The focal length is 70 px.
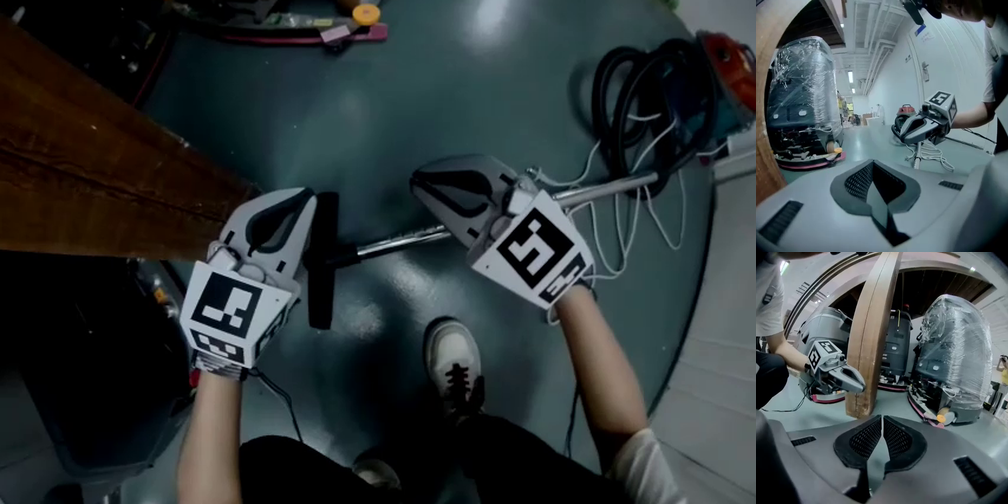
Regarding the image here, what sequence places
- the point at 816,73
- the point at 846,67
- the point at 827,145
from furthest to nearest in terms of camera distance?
1. the point at 846,67
2. the point at 827,145
3. the point at 816,73

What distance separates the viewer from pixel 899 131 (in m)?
0.82

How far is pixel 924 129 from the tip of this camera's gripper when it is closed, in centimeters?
14.4

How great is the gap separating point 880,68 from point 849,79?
1.74 m

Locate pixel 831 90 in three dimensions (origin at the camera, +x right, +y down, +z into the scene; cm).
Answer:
(-43.3, -30.7, 51.3)

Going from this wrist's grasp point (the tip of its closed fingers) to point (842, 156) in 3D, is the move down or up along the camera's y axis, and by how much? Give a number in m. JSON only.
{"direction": "down", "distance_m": 0.183}

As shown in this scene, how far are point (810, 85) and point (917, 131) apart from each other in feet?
2.11

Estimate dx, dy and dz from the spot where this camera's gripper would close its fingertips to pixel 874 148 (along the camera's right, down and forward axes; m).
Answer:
(-0.072, 0.187, 0.655)

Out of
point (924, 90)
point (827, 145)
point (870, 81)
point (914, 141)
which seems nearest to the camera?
point (914, 141)

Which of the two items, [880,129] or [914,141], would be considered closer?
[914,141]

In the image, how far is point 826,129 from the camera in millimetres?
458

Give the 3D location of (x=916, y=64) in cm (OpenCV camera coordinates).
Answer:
(67.4, -112.6, 108.3)

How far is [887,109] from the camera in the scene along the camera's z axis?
9.455 feet

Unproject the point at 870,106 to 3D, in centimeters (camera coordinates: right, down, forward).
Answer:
(-74.3, -130.1, 492.6)

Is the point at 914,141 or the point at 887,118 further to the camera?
the point at 887,118

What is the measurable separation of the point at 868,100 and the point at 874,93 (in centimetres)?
103.4

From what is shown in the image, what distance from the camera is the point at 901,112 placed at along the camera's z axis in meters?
1.12

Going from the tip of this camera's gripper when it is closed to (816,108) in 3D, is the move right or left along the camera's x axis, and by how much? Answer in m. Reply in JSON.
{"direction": "left", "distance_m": 0.427}

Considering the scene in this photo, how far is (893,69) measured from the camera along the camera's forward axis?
6.270 feet

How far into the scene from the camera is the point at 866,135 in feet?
4.23

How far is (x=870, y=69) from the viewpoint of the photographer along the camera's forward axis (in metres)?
2.69

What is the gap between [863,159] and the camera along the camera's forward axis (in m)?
0.56

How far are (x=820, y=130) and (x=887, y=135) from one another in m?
0.95

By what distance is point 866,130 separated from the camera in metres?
1.64

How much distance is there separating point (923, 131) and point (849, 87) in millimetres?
5724

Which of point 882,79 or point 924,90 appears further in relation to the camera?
point 882,79

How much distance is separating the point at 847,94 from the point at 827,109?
519.9cm
